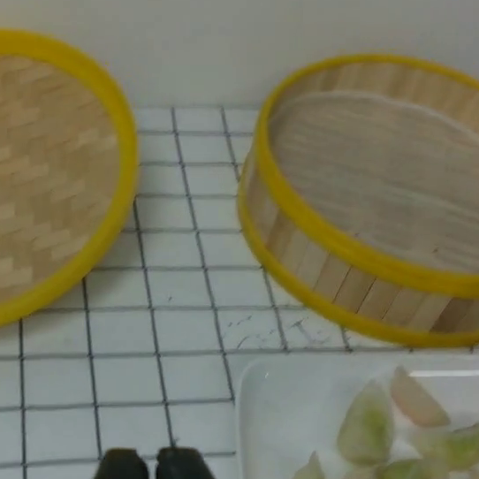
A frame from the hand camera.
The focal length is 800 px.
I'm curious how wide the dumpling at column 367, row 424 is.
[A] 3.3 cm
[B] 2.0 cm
[A] 3.3 cm
